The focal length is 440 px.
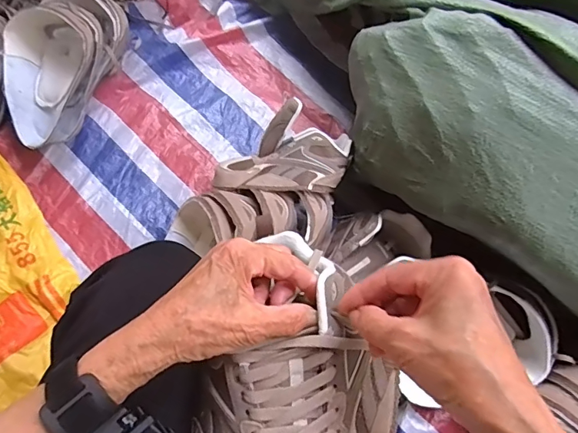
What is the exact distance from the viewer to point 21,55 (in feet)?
2.557

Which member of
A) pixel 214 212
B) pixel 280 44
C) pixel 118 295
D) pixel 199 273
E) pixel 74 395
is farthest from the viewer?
pixel 280 44

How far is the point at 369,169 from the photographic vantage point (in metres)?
0.737

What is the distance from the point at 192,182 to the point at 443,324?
2.223ft

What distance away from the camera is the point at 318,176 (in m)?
0.726

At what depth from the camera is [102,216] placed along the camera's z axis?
2.676 ft

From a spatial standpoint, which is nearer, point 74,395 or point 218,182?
point 74,395

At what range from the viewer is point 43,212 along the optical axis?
81.0 centimetres

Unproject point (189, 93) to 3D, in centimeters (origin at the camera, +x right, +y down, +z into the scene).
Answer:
(-21.1, -26.1, 92.6)

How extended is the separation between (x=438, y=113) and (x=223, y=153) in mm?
424

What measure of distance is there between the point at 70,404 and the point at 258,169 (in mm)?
536

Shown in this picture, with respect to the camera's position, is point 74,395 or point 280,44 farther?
point 280,44

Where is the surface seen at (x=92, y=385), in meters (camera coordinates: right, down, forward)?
(-0.118, 0.102, 0.261)

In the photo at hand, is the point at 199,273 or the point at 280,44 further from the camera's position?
the point at 280,44

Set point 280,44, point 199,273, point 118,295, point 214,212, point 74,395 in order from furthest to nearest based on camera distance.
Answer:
point 280,44 > point 214,212 > point 118,295 > point 199,273 > point 74,395

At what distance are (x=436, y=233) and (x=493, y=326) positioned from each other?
597 mm

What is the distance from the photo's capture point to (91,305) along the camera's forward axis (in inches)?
13.67

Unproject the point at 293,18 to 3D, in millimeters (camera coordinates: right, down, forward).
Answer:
(10, -435, 970)

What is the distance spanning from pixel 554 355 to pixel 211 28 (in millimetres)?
882

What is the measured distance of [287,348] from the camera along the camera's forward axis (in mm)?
315

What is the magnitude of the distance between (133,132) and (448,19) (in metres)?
0.592

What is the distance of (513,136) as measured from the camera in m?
0.598

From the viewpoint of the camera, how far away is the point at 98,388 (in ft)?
0.860
